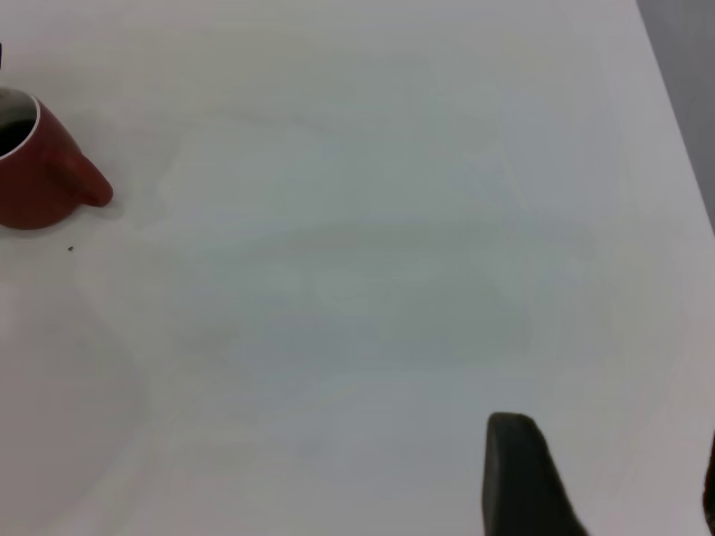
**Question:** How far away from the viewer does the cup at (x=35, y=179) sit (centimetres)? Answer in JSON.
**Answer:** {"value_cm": 49.9}

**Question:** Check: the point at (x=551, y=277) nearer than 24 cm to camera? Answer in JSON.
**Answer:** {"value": false}

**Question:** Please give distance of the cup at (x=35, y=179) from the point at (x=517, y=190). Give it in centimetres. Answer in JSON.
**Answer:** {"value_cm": 37.1}

